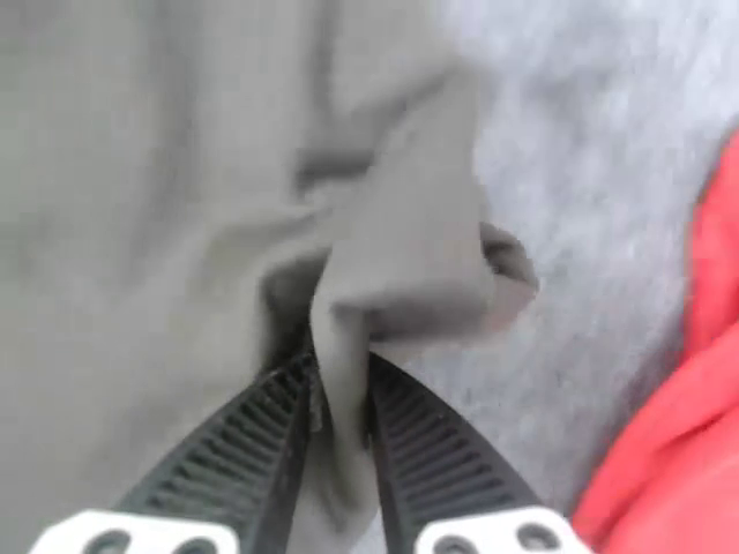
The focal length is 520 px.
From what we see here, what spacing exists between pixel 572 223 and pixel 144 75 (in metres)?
0.118

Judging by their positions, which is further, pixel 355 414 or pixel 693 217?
pixel 693 217

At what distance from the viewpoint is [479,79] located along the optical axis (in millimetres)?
136

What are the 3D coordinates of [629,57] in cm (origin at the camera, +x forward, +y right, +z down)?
(14.3, 6.8, -6.0)

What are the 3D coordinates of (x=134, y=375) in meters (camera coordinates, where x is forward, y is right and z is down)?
(0.136, -0.064, 0.026)

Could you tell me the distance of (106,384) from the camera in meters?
0.136

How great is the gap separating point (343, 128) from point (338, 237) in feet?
0.091

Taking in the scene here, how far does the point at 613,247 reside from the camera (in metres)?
0.148

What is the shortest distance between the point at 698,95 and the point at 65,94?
16.9 centimetres

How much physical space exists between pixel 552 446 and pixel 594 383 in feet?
0.071

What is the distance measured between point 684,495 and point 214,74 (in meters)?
0.157

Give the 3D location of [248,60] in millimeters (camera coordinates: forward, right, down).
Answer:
(130, -33, -54)

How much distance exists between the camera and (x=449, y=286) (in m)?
0.132

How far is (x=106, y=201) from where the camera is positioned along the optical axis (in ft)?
0.433

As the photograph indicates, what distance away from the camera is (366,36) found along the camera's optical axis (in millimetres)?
129

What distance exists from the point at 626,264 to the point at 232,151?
0.370 feet

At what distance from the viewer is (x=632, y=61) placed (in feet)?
0.469

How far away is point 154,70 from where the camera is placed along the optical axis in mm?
129

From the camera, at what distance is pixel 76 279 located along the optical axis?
0.133m
